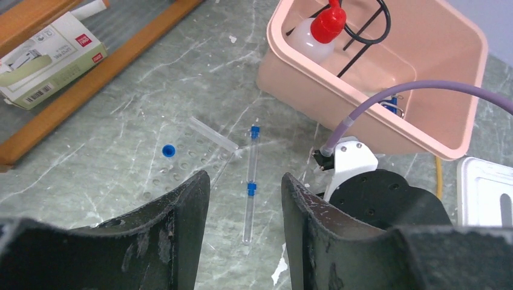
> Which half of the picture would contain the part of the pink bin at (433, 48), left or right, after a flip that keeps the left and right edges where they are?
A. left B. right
B
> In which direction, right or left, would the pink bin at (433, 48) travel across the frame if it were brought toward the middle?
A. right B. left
B
